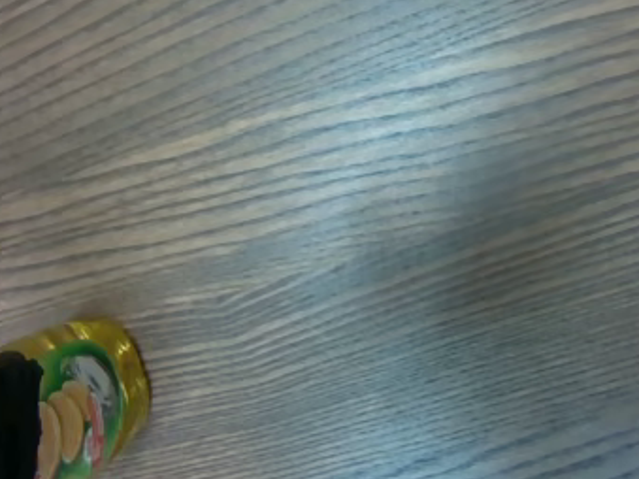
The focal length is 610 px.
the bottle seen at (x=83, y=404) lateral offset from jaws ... left by 108 mm
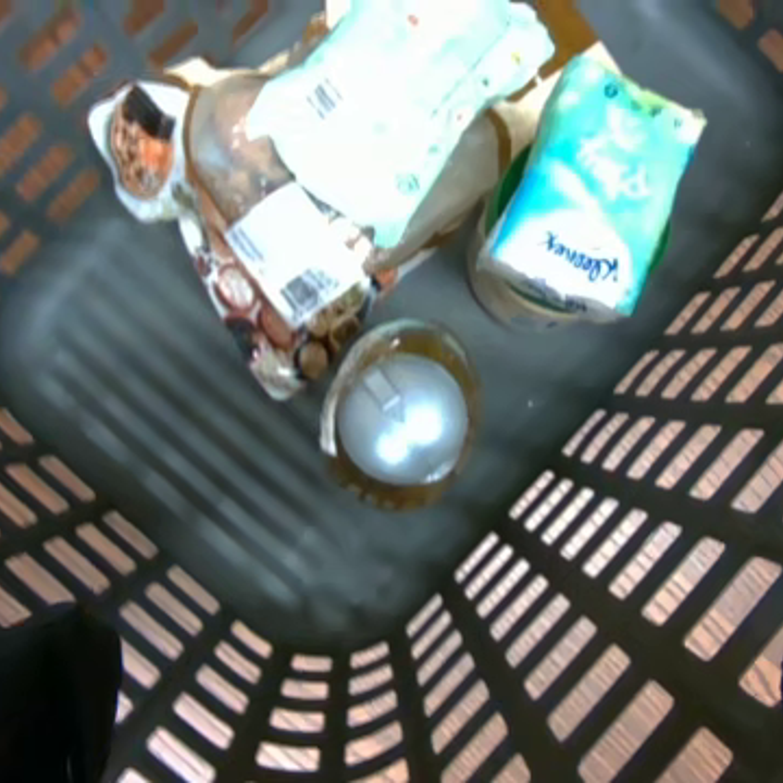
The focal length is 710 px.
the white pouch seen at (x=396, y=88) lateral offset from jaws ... left by 18 mm
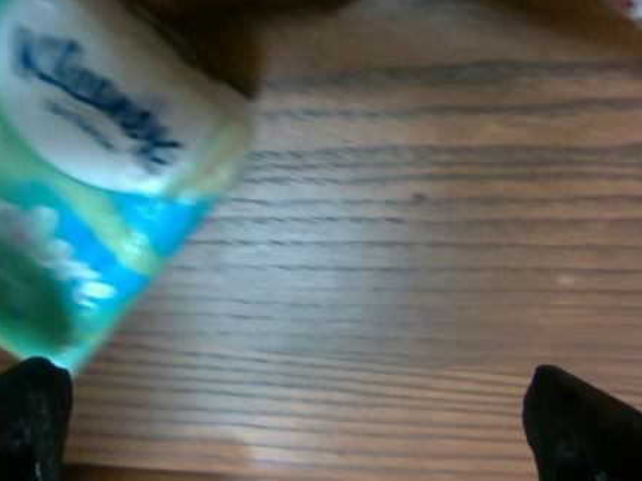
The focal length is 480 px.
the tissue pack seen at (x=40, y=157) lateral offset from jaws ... left by 42 mm
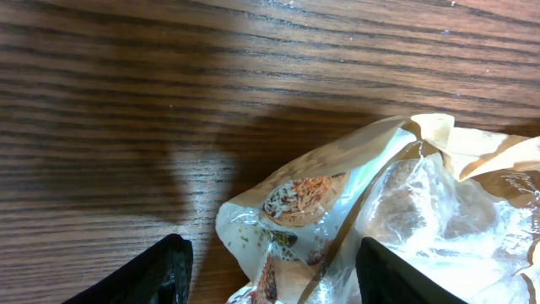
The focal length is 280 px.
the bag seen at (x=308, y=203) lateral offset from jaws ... right by 12 mm
